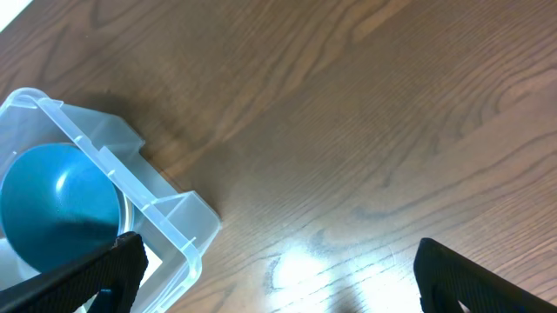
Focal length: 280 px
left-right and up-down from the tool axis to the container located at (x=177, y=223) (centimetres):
11.4 left, 13.2 down
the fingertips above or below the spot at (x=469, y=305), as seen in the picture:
above
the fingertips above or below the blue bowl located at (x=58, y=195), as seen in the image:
below
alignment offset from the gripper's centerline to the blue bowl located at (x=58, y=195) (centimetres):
31.7 left, 14.9 down
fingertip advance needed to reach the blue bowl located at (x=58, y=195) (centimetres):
27.0
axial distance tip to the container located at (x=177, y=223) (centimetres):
18.7
